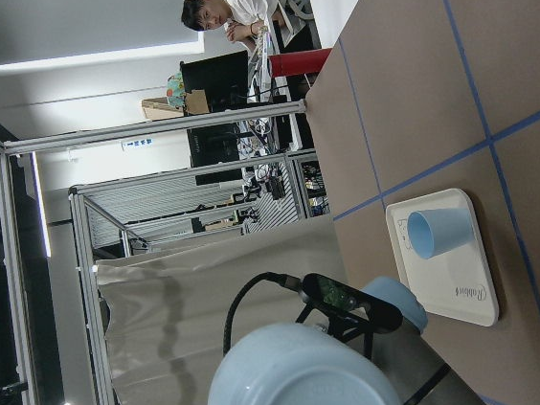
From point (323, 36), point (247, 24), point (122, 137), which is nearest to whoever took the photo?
point (122, 137)

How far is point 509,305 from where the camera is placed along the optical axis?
63.4cm

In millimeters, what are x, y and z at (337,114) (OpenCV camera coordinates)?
(180, -236, 1173)

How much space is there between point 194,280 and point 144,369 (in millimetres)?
388

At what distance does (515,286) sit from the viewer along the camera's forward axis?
61.5 centimetres

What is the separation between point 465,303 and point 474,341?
0.07 metres

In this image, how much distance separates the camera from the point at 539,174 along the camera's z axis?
0.53m

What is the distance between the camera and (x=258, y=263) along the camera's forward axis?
188.2 cm

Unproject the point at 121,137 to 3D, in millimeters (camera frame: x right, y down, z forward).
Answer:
(-449, -197, 1348)

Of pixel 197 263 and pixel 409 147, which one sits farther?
pixel 197 263

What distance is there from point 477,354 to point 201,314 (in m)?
1.29

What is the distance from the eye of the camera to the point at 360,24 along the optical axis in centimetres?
93.4

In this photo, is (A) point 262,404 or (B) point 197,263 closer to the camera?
(A) point 262,404

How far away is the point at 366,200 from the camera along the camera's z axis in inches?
42.75

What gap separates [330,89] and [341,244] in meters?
0.47

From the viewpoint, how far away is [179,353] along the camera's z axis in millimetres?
1792

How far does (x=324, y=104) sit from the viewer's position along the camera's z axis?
126.2 centimetres

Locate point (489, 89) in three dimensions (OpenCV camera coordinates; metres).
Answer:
(0.298, -0.153, 0.588)

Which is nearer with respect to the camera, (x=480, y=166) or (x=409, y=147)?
(x=480, y=166)

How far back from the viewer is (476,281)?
0.69 m

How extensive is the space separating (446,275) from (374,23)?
0.51 m

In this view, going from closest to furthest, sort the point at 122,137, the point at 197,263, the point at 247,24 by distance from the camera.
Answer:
the point at 122,137 < the point at 197,263 < the point at 247,24

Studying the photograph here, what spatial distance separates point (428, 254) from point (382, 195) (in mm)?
334
